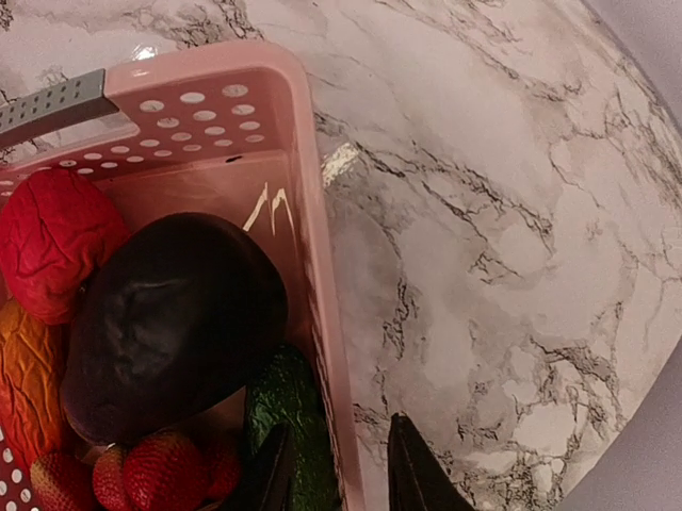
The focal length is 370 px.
### Estimate depth: the wrinkled red fruit at (54, 241). Report lengths in metres.
Roughly 0.112 m

### How far into the scene is the smooth dark eggplant at (171, 319), counting from the camera? Report lengths in metres.
Roughly 0.104 m

### Could you estimate how far pixel (263, 328) is from the camera? Report lengths in metres.
Roughly 0.125 m

### What's the camera depth reading for pixel (171, 488)? Report lengths in metres.
Roughly 0.112 m

### Tell me whether pixel (356, 60) is closer to the camera than pixel (152, 252). (yes/no)
No

### distance camera pixel (582, 136)
Report lengths in metres.
Roughly 0.193 m

